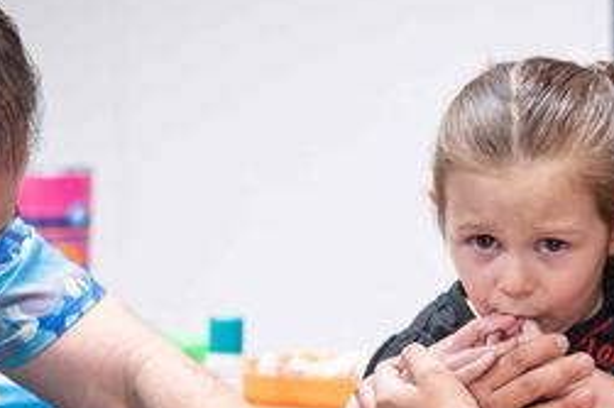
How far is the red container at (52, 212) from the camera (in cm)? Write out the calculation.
Edges: (85, 168), (85, 268)
Physical size ≈ 14.4 cm
Size in pixels = 268 - 168 = 100 px
Focal length ≈ 1630 px
Distance from the camera = focal length · physical size / size in pixels = 1630 · 14.4 / 100 = 234.7 cm
